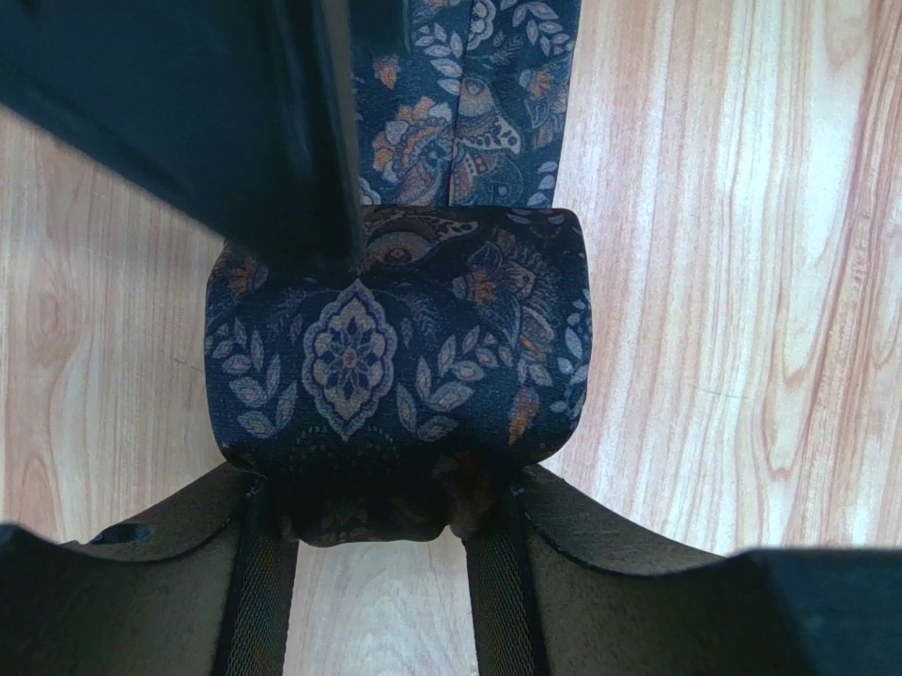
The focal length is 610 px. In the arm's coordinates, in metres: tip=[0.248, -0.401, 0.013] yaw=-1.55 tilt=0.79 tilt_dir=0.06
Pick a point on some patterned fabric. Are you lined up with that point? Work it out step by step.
Patterned fabric: pixel (398, 367)
Going straight down, the gripper lands at: (384, 421)
Gap right in the image: about 0.004 m
Gap up in the image: about 0.019 m
Image right, in the arm's axes = (cos(yaw), sin(yaw)) = (cos(-1.55), sin(-1.55)) = (0.021, -1.000)
Image up, in the arm's axes = (-sin(yaw), cos(yaw)) = (1.000, 0.021)
Move = gap right * image right + gap up * image up = 0.004 * (0.021, -1.000) + 0.019 * (1.000, 0.021) = (0.019, -0.004) m
Goal = tip + move = (0.248, -0.401) + (0.019, -0.004) = (0.267, -0.405) m
Length of the move = sqrt(0.019^2 + (-0.004)^2) = 0.019 m
Lined up (within 0.02 m)? 0.019 < 0.02, so yes
